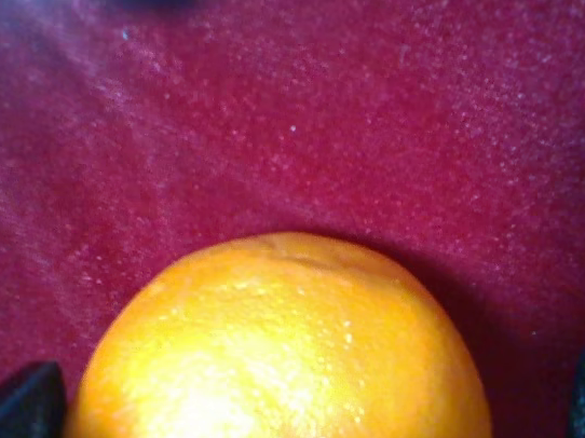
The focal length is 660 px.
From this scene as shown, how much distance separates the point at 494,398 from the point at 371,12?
0.091m

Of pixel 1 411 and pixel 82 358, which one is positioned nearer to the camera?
pixel 1 411

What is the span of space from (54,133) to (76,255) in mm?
26

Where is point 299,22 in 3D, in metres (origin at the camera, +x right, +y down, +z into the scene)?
(0.001, -0.037, 0.125)

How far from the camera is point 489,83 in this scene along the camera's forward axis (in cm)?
12.8

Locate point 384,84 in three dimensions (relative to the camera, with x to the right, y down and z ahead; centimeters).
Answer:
(1.8, -2.6, 12.9)

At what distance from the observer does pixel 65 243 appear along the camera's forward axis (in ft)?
0.459

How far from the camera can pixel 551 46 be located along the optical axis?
0.414 ft

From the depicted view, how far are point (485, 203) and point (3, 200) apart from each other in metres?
0.099

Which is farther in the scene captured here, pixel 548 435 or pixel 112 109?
pixel 548 435

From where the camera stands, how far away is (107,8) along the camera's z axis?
4.88 inches

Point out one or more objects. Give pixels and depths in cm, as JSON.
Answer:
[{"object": "fruit", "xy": [280, 373], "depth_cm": 9.5}]

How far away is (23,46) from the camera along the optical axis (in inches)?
4.97

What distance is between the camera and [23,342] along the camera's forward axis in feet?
0.487

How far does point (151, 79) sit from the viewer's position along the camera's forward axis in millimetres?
128

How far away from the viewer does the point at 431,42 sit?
0.126m

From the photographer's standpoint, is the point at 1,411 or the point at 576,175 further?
the point at 576,175

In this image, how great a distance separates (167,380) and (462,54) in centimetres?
8.1
